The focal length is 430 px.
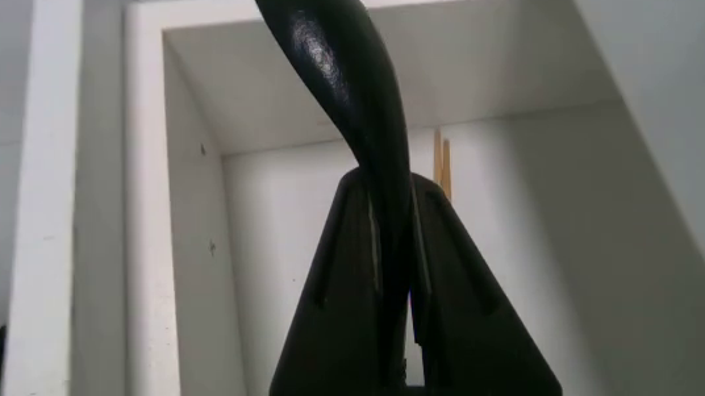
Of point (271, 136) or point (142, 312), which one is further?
point (271, 136)

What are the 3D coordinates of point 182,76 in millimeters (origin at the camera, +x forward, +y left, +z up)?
(225, 89, 63)

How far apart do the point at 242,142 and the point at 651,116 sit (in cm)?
24.1

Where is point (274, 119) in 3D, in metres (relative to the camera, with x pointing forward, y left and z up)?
(0.288, 0.052, 0.053)

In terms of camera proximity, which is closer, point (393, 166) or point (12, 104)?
point (393, 166)

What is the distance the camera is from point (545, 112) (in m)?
0.34

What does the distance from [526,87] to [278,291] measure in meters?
0.23

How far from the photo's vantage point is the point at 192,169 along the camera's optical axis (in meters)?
0.22

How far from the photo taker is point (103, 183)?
15.6 centimetres

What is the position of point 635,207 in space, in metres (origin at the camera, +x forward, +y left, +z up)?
(0.334, -0.222, -0.007)

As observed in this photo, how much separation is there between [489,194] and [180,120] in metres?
0.23

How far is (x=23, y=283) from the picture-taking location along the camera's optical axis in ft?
0.42

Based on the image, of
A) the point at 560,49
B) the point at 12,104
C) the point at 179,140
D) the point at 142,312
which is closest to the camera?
the point at 142,312

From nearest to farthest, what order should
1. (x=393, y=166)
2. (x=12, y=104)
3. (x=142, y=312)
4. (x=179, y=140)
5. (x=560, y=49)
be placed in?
(x=393, y=166) → (x=142, y=312) → (x=179, y=140) → (x=560, y=49) → (x=12, y=104)

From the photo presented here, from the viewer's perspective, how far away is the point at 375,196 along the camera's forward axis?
0.10m

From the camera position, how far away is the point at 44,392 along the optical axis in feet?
0.38

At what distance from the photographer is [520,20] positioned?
240mm

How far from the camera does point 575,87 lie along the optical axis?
1.033 ft

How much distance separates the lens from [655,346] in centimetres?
29.4

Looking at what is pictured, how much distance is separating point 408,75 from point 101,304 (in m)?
0.20

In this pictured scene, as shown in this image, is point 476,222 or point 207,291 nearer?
point 207,291

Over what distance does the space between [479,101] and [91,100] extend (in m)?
0.24

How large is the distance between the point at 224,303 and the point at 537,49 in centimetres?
24.4
